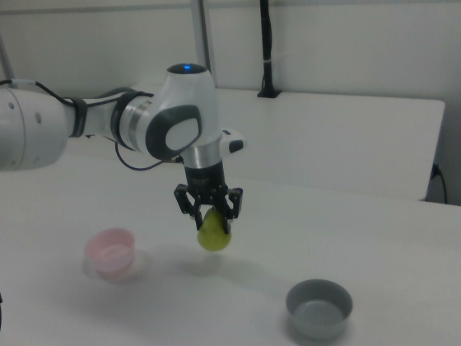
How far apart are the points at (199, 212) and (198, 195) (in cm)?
7.0
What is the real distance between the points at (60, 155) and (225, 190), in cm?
37.4
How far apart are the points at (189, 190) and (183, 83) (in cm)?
24.7
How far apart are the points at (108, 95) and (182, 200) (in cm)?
26.5
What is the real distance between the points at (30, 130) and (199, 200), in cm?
42.8
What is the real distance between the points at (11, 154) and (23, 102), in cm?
6.8
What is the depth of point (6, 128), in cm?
61.8
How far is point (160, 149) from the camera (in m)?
0.814
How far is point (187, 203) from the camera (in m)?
1.046
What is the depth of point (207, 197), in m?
0.993
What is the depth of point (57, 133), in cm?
66.5
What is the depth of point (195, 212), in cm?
102.7
